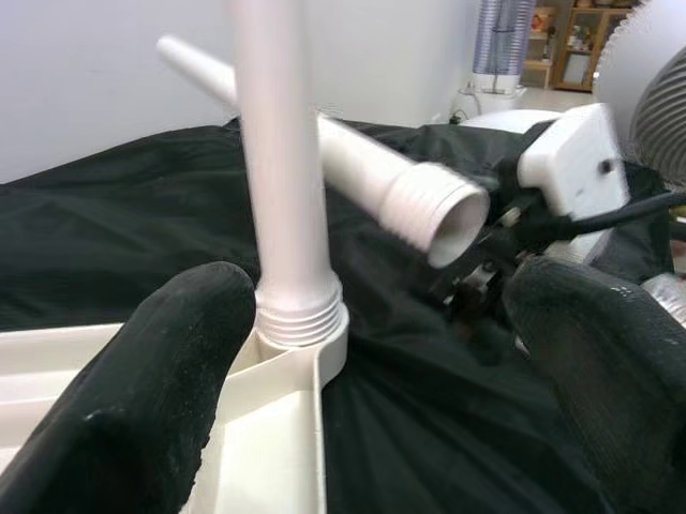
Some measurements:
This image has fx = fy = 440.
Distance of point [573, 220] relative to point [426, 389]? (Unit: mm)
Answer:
~134 millimetres
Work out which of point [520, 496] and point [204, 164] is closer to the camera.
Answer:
Point [520, 496]
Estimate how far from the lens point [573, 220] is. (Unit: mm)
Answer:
~194 millimetres
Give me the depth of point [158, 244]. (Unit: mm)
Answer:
~393 millimetres
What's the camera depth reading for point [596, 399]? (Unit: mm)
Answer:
~71 millimetres
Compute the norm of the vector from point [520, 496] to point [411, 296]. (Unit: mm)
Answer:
~155 millimetres
